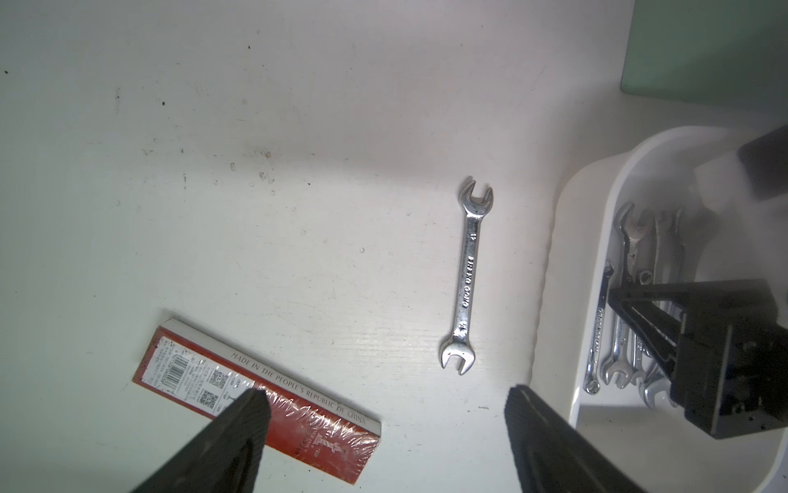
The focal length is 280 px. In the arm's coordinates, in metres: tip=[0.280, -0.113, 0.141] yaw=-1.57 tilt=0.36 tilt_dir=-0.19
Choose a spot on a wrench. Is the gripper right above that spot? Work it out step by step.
Wrench: at (455, 346)
Spot straight below the gripper: (379, 288)
Error right in the image ≈ 0.064 m
Error up in the image ≈ -0.047 m
Image right, in the arm's axes = (cos(yaw), sin(yaw)) = (cos(-1.57), sin(-1.57)) = (0.001, -1.000)
Image up, in the arm's axes = (-sin(yaw), cos(yaw)) = (1.000, 0.001)
Move = error right × image right + error up × image up = 0.064 × (0.001, -1.000) + (-0.047) × (1.000, 0.001) = (-0.047, -0.064) m
New position = tip + move = (0.280, -0.113) + (-0.047, -0.064) = (0.233, -0.177) m
Length of the move = √((-0.047)² + (-0.064)²) = 0.079 m
Lined up (within 0.02 m)? 0.079 ≥ 0.02, so no
